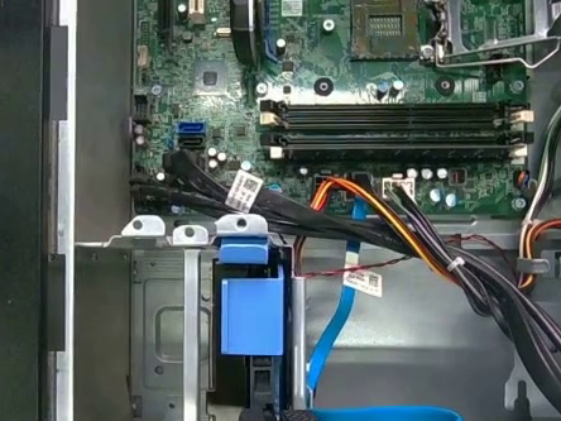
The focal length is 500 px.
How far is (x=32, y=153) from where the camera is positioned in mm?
157

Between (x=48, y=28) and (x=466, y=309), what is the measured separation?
28.7 centimetres

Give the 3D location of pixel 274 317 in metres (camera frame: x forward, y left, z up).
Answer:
(0.171, 0.002, -0.037)

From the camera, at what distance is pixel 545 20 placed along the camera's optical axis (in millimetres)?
304

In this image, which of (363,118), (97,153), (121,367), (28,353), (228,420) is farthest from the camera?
(363,118)

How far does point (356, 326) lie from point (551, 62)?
0.679 feet

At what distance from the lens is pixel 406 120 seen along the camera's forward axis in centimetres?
31.4

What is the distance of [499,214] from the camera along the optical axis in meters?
0.32

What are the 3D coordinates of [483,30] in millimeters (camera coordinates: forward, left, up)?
(327, -125, 111)

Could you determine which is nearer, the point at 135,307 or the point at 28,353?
the point at 28,353

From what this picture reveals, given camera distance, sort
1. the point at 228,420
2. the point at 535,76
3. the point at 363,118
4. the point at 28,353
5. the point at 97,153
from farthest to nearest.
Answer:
the point at 535,76 > the point at 363,118 > the point at 97,153 > the point at 228,420 > the point at 28,353

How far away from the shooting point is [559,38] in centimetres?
30.1

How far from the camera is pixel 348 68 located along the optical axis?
1.065 ft

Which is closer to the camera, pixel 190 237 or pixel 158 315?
pixel 190 237

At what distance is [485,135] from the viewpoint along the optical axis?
12.20 inches

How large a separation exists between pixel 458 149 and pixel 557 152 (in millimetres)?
78

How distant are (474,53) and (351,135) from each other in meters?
0.09

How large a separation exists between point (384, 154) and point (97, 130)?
163 millimetres

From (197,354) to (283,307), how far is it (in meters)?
0.04

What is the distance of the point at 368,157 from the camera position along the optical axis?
30.6cm

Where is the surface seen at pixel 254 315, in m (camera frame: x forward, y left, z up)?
(0.170, 0.009, -0.036)

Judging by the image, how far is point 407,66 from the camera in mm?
325

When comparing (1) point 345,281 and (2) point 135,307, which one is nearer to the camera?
(1) point 345,281
